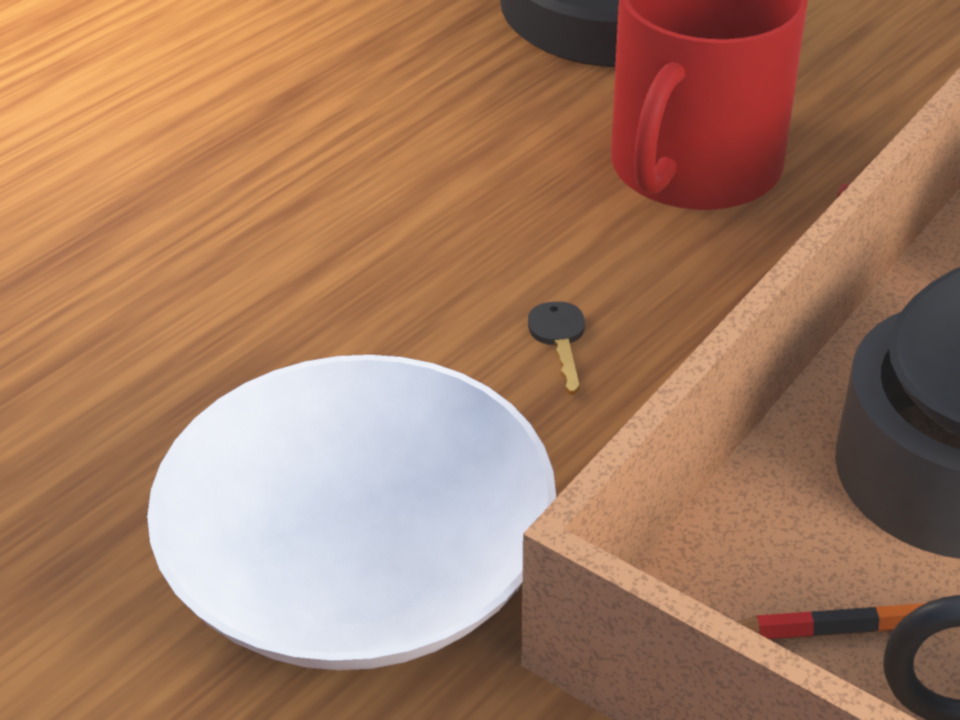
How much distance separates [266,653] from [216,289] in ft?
0.81

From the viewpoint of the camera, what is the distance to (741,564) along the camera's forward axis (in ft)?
2.05

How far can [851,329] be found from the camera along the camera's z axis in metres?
0.72

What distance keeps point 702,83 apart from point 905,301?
5.42 inches

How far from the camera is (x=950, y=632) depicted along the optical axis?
600 mm

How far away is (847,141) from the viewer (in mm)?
834

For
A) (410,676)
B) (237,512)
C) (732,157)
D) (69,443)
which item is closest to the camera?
(410,676)

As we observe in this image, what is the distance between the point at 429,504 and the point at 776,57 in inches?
10.71

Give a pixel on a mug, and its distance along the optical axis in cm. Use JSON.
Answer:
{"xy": [704, 98], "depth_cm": 74.9}

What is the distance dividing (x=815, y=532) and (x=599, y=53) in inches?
13.62

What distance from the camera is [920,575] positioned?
0.62 meters

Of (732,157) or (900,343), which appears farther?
(732,157)

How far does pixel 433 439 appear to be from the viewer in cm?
65.5

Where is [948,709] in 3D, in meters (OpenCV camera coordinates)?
(0.159, 0.119, 0.543)

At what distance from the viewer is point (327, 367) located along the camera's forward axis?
0.65 m

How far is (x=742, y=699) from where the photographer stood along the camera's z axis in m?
0.52

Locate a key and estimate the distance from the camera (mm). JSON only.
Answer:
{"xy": [559, 333], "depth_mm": 723}

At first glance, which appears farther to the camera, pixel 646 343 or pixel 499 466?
pixel 646 343

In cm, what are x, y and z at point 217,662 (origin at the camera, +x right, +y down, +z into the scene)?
(-9.8, 11.3, 59.8)
